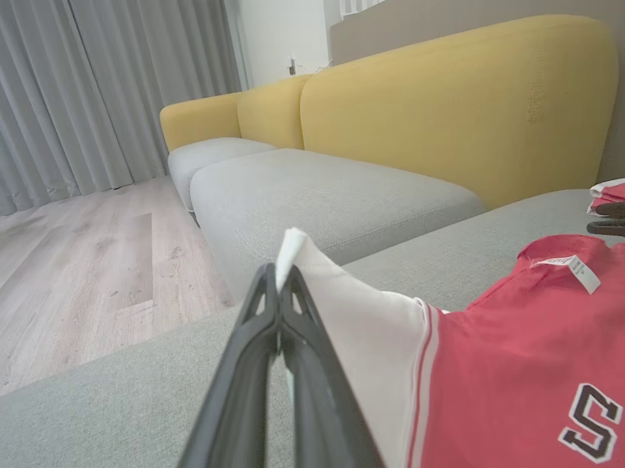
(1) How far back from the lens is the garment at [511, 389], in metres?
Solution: 0.191 metres
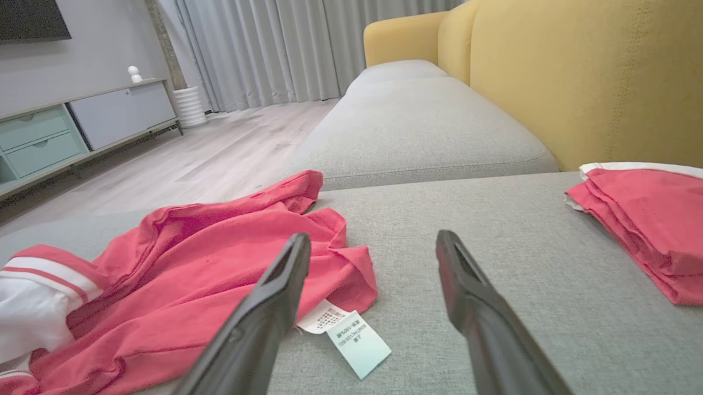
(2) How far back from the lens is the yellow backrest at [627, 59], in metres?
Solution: 0.416 metres
